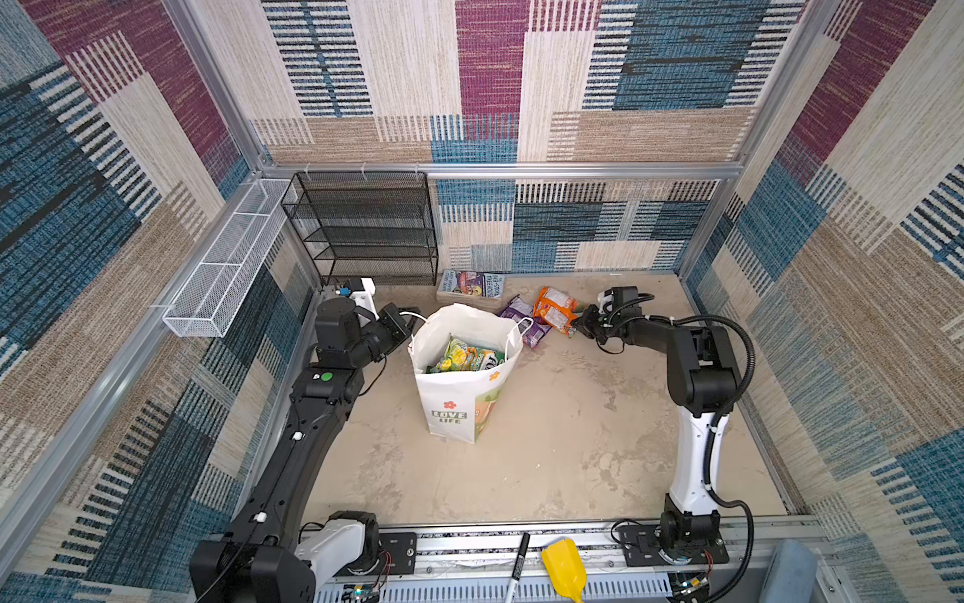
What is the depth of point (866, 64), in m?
0.666
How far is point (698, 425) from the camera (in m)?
0.613
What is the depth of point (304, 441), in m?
0.473
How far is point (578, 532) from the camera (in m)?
0.784
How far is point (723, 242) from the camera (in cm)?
107.3
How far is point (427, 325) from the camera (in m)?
0.787
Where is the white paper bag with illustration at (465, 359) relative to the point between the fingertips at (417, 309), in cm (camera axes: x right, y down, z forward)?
9.2, 10.9, 8.6
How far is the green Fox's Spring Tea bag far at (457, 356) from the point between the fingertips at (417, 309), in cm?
15.0
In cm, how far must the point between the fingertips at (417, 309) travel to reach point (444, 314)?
6.4
